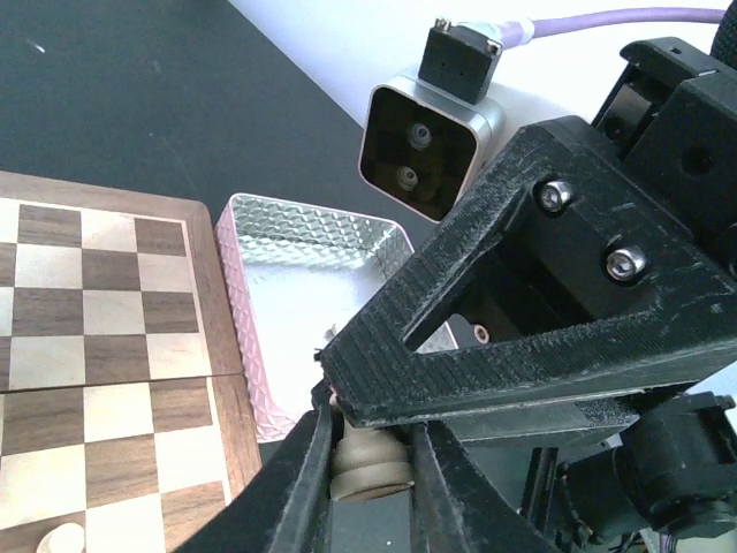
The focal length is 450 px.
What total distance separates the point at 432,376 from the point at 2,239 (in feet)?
0.882

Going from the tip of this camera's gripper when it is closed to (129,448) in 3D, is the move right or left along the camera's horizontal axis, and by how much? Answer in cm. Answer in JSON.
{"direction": "left", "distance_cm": 11.8}

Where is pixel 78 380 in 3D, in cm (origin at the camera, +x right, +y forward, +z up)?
(-14.5, 22.2, -5.0)

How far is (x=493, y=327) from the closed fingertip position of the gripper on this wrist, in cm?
5.2

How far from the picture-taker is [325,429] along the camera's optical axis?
8.3 centimetres

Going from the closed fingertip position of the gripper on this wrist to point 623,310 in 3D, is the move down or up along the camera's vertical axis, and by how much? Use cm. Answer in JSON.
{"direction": "up", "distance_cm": 2.7}

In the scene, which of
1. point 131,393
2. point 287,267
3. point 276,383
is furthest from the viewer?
point 287,267

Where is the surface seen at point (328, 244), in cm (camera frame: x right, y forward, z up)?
(-3.9, 42.0, 3.2)

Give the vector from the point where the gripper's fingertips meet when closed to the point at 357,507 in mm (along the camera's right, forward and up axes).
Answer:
(-9, 196, -115)

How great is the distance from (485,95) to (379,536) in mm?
268

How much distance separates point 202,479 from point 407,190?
17.8 cm

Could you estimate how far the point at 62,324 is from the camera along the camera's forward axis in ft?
0.767

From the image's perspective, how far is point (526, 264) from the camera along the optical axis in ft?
0.395

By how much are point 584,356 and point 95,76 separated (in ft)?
1.503

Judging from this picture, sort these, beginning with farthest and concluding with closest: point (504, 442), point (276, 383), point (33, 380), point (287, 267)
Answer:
point (287, 267), point (276, 383), point (33, 380), point (504, 442)

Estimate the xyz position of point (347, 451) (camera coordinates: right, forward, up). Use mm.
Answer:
(-4, 83, -32)

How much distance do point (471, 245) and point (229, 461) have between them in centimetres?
20.4

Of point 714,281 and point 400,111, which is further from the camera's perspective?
point 400,111

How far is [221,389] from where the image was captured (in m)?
0.261

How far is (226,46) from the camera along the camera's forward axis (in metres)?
0.542

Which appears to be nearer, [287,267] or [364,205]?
[287,267]

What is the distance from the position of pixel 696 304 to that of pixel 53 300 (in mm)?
277

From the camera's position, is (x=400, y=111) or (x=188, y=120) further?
(x=188, y=120)

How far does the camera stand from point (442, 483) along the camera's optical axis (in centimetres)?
6.2

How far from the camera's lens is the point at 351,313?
1.270 feet

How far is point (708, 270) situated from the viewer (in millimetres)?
84

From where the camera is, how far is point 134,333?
0.252 meters
